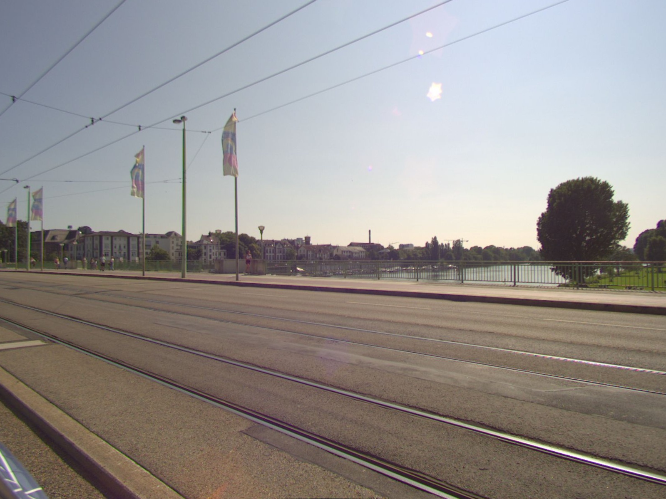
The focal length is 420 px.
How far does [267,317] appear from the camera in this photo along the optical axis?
31.9 ft

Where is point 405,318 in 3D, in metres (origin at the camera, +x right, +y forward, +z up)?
(1.76, 10.08, -1.63)

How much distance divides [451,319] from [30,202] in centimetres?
6124

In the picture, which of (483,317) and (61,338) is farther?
(483,317)

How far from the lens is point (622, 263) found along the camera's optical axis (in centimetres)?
1608

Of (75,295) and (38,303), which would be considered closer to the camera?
(38,303)

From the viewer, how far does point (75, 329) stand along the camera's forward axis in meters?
8.22

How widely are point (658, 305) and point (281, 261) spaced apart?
826 inches

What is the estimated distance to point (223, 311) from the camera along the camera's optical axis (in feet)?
35.5

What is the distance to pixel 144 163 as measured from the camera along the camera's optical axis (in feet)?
106

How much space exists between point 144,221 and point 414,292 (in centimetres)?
2431

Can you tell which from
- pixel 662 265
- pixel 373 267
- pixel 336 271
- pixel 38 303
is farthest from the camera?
pixel 336 271

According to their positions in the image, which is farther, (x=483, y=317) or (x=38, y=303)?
(x=38, y=303)

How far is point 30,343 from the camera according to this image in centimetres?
684

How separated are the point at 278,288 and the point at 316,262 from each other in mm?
5867

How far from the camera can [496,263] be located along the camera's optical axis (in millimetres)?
19343

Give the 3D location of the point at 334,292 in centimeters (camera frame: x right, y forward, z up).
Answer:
(8, 1849, -186)

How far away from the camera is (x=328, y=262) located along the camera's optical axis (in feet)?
84.2

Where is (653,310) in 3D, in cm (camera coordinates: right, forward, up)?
(856, 1117, -159)

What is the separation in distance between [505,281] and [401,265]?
5457 millimetres

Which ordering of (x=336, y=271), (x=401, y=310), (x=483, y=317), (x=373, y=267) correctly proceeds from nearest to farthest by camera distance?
(x=483, y=317) < (x=401, y=310) < (x=373, y=267) < (x=336, y=271)

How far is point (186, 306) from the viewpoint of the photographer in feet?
38.9

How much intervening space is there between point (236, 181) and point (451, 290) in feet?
45.8
